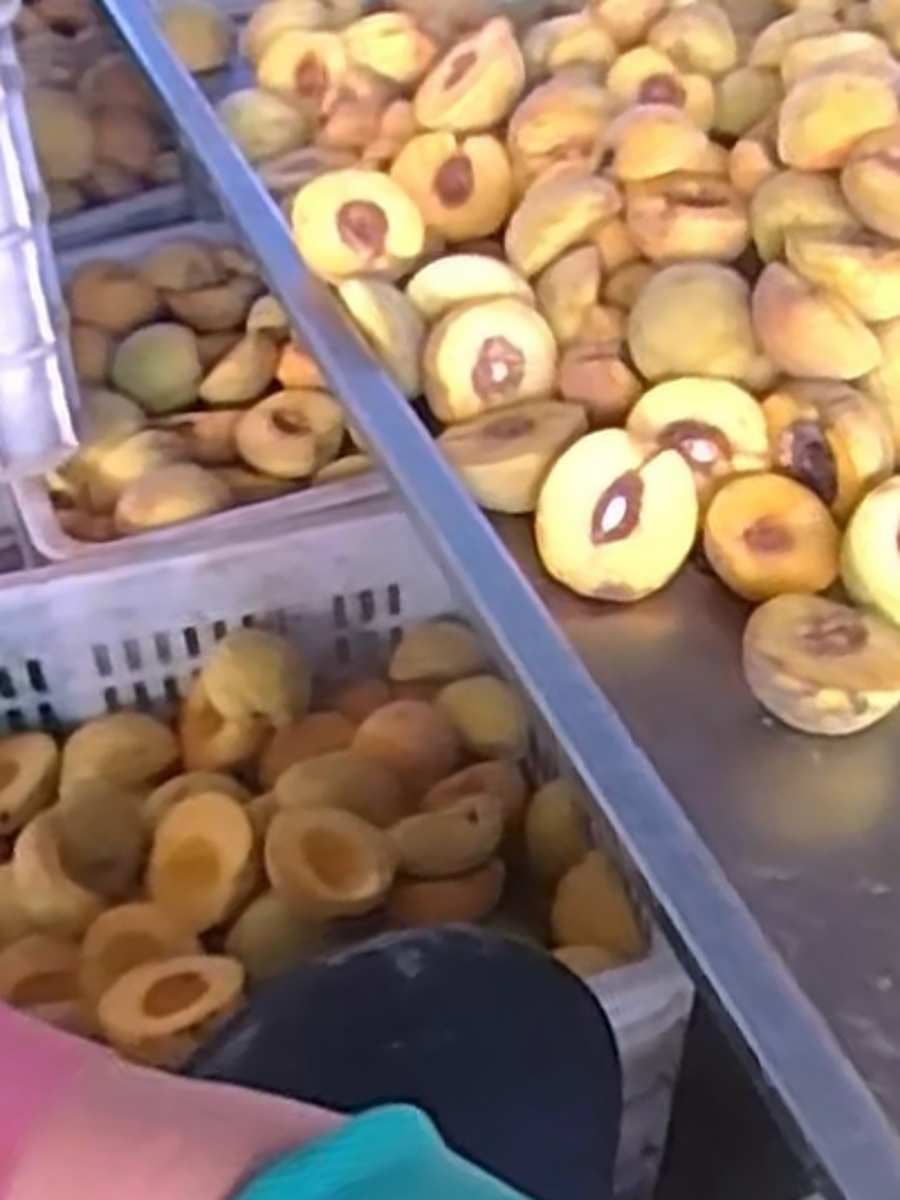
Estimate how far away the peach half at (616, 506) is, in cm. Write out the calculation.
Edge pixels: (616, 428), (616, 604)
Physical span ~ 7.7 cm
Apparent span = 604 - 428 = 176 px
Focal length ~ 1450 px
Distance from the camera = focal length * physical span / apparent span = 1450 * 7.7 / 176 = 63.4 cm
